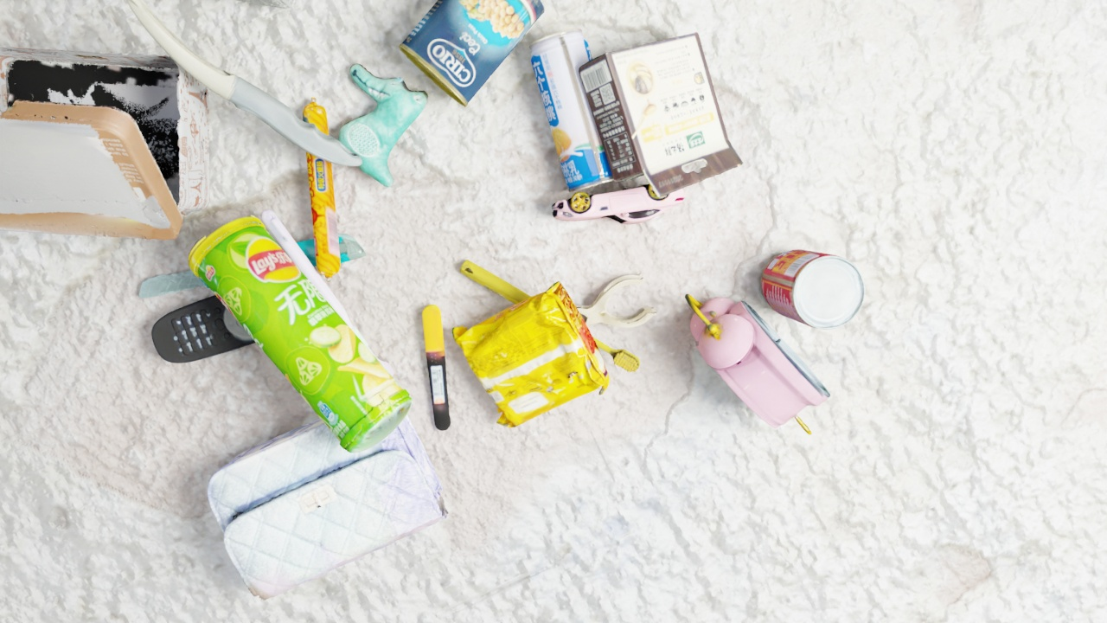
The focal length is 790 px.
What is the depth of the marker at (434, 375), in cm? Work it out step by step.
Edge pixels: (430, 305), (442, 430)
Actual span across the line of sight ≈ 12.0 cm
Span in the image = √((442 − 430)² + (430 − 305)²) = 126 px
Distance from the camera = focal length × actual span ÷ span in the image = 790 × 12.0 ÷ 126 = 75.2 cm
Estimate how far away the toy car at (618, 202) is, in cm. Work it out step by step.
Edge pixels: (552, 213), (683, 200)
Actual span across the line of sight ≈ 12.1 cm
Span in the image = √((683 − 552)² + (213 − 200)²) = 132 px
Distance from the camera = focal length × actual span ÷ span in the image = 790 × 12.1 ÷ 132 = 72.4 cm
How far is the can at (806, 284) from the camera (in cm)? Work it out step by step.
Edge pixels: (761, 289), (864, 289)
Actual span across the line of sight ≈ 9.4 cm
Span in the image = 864 − 761 = 103 px
Distance from the camera = focal length × actual span ÷ span in the image = 790 × 9.4 ÷ 103 = 72.1 cm
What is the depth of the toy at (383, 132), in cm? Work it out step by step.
Edge pixels: (399, 77), (360, 169)
Actual span across the line of sight ≈ 8.9 cm
Span in the image = √((399 − 360)² + (169 − 77)²) = 100 px
Distance from the camera = focal length × actual span ÷ span in the image = 790 × 8.9 ÷ 100 = 70.3 cm
